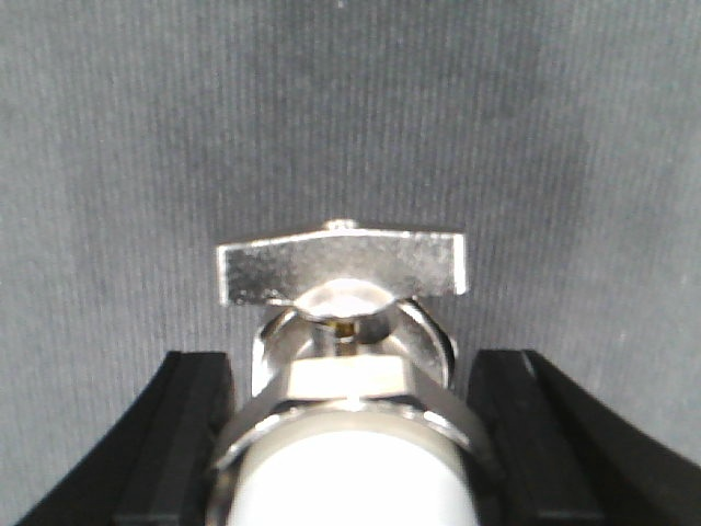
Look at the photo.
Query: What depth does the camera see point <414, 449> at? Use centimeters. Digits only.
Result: 8.2
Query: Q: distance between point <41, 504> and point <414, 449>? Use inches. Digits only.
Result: 2.0
